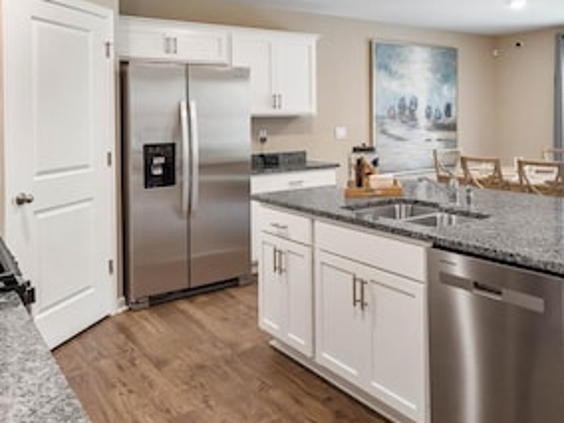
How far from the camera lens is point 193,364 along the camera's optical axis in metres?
3.50

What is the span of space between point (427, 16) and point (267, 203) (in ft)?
12.0

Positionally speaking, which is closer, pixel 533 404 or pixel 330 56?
pixel 533 404

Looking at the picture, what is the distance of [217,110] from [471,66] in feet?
13.1

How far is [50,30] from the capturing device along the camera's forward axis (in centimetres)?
379

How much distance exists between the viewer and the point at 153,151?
14.7 feet

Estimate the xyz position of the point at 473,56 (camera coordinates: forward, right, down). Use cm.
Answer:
(724, 248, -202)

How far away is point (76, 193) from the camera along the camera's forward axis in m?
4.07

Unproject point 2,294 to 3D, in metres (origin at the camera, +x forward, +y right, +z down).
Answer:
(1.68, -0.67, 0.20)

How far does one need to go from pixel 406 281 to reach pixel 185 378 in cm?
150

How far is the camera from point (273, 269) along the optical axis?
11.4ft

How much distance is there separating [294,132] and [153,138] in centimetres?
182

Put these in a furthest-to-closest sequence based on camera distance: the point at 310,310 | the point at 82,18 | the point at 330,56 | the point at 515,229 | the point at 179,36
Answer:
the point at 330,56 > the point at 179,36 > the point at 82,18 > the point at 310,310 > the point at 515,229

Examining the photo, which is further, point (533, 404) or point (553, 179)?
point (553, 179)

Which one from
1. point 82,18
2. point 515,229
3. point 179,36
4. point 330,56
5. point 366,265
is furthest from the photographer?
point 330,56

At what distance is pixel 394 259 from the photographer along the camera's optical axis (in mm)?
2383

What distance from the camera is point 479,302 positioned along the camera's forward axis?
1953 millimetres

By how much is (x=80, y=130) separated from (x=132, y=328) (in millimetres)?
1307

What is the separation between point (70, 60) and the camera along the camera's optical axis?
12.9ft

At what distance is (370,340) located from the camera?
2621mm

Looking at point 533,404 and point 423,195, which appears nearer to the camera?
point 533,404

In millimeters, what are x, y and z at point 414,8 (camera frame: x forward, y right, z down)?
(5555, 1289, -1995)

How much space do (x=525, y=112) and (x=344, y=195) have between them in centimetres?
490
